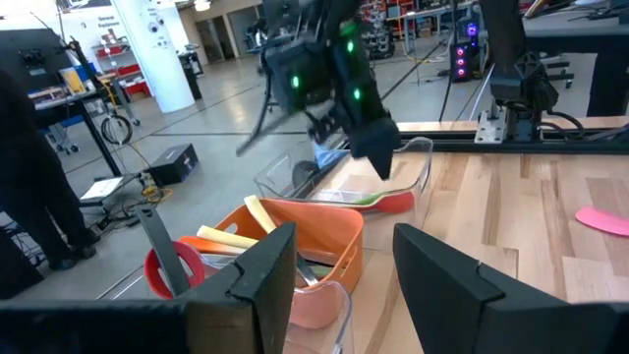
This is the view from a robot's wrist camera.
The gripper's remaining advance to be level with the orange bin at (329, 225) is 29.5 cm.
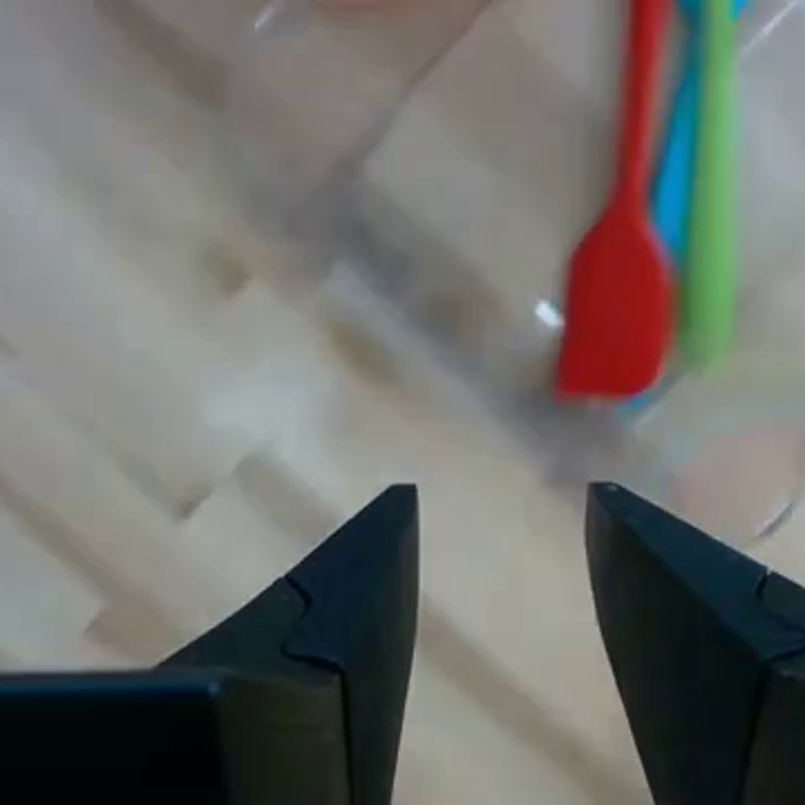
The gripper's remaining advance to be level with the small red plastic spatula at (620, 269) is 16.7 cm.
